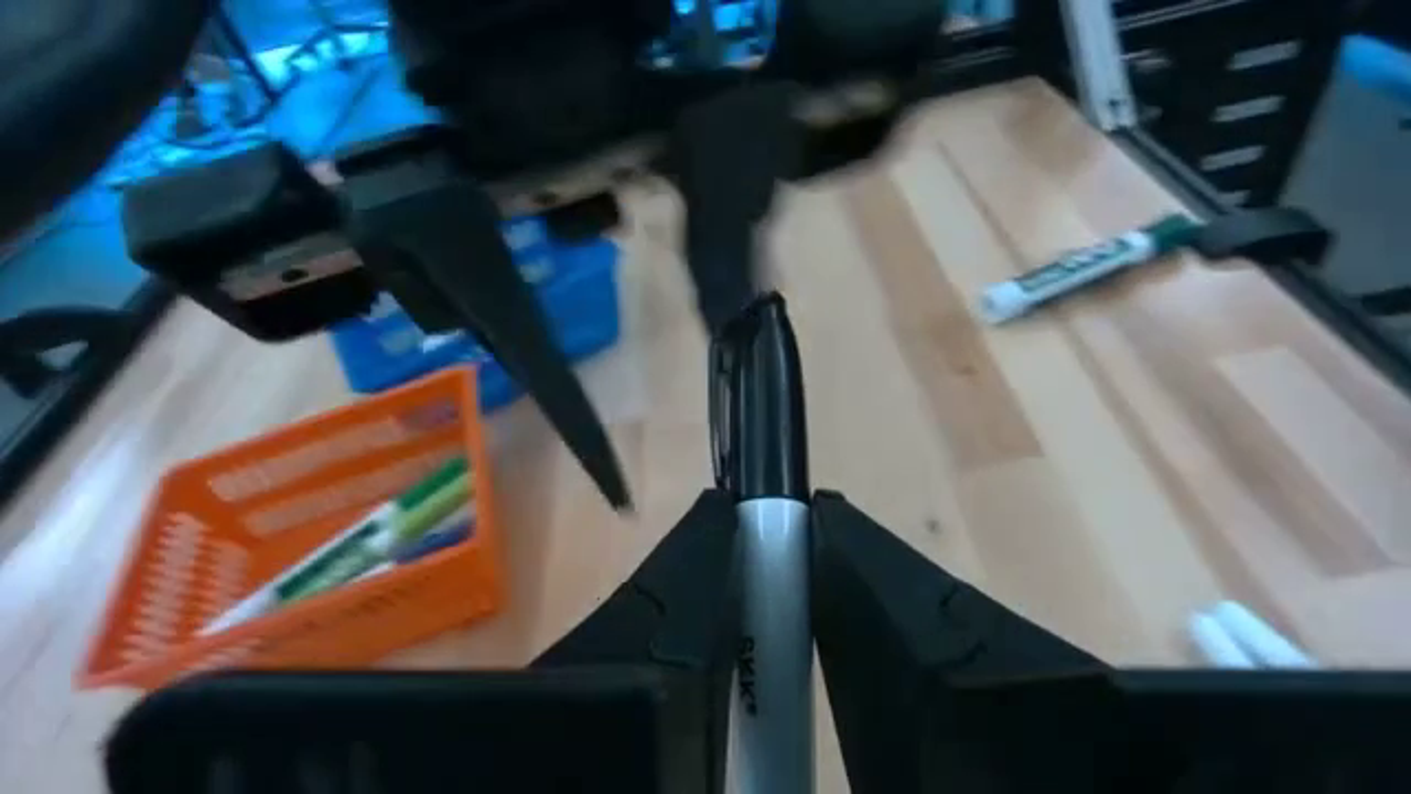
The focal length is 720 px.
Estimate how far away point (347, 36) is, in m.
4.264
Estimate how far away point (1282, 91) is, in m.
0.558
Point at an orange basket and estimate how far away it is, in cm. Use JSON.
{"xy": [248, 508], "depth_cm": 34.4}
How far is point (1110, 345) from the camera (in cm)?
33.8
